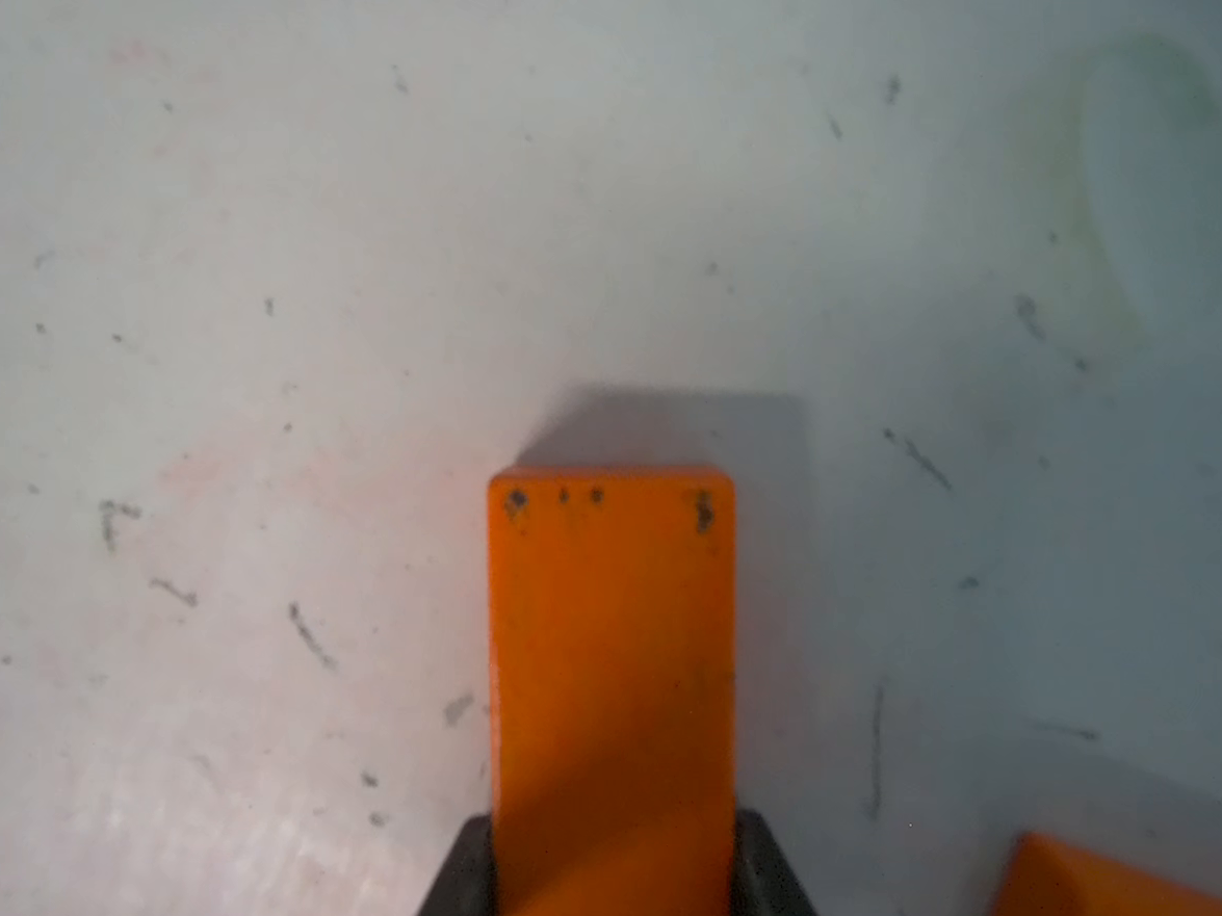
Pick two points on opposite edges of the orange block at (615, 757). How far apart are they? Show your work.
Actual size ≈ 2.5 cm
Edge pixels: (493, 757), (732, 757)
Size in pixels = 732 - 493 = 239 px
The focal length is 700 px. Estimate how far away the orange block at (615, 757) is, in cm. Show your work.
Depth = focal length · actual size / size in pixels = 700 · 2.5 / 239 = 7.3 cm
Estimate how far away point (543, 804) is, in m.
0.07
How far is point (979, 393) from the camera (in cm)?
9.2
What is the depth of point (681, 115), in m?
0.09
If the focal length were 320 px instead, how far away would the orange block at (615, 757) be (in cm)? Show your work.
Depth = focal length · actual size / size in pixels = 320 · 2.5 / 239 = 3.3 cm
